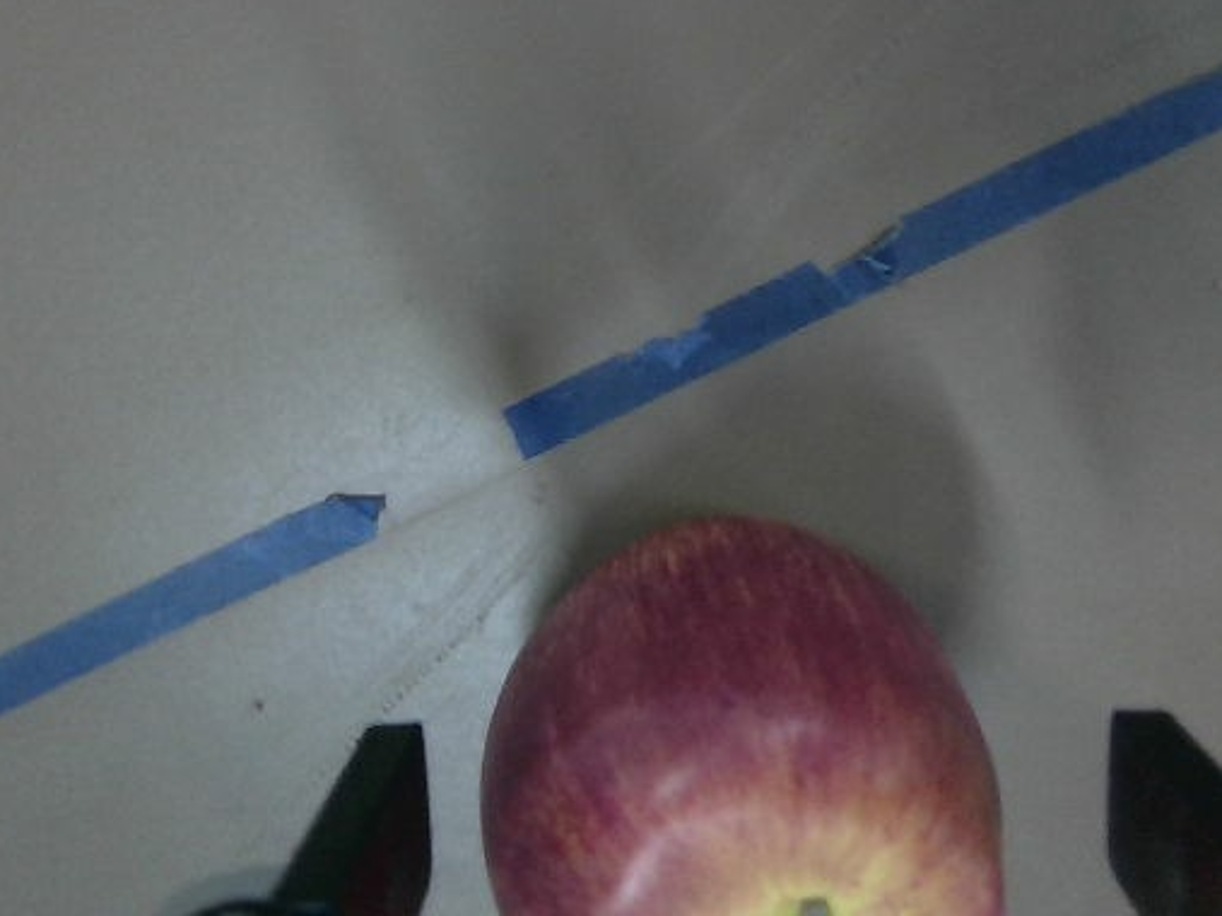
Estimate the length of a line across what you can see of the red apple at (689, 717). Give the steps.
True size ≈ 6.8 cm
Opposite edges: (495, 717), (972, 717)
Apparent size = 972 - 495 = 477 px
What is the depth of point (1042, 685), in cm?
20.4
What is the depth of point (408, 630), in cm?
19.9
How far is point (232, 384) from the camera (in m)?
0.189
